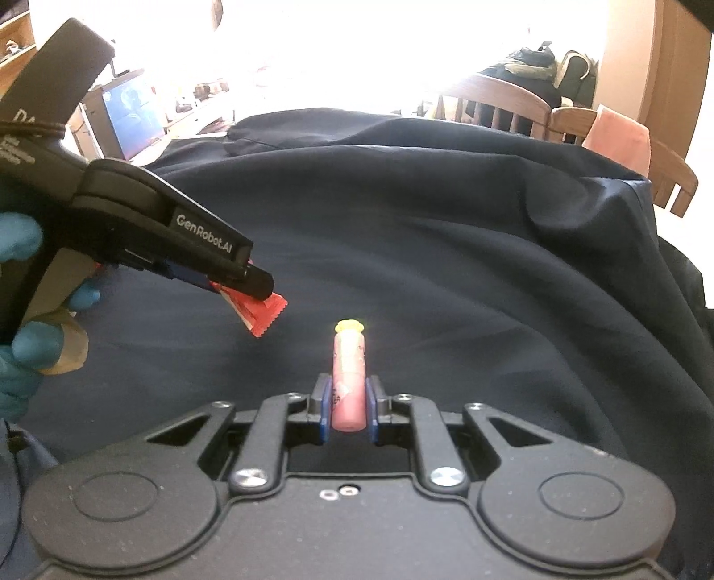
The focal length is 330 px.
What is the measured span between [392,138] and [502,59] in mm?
1628

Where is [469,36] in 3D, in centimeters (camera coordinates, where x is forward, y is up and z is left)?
(271.2, 309.8, -138.2)

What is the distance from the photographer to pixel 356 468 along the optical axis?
0.527ft

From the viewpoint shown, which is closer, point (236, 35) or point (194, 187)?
point (194, 187)

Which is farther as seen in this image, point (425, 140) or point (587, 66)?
point (587, 66)

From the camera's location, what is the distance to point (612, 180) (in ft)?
0.64

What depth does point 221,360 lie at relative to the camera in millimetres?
211

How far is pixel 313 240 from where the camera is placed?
0.904 ft

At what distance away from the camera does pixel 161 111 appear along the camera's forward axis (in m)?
1.83

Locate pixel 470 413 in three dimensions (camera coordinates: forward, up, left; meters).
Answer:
(0.083, -0.030, -0.033)

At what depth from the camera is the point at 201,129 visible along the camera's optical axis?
224.1 cm

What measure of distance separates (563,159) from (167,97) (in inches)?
105.73

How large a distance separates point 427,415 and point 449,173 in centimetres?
23.1

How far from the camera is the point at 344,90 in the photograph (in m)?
3.11

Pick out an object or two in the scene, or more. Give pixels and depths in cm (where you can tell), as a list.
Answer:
- blue glove (37,345)
- lit screen (130,116): 153.9 cm
- pink tube (349,379): 13.2 cm

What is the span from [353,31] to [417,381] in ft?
12.96

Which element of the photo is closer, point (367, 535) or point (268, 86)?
point (367, 535)

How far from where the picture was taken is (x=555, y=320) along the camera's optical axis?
19.3cm
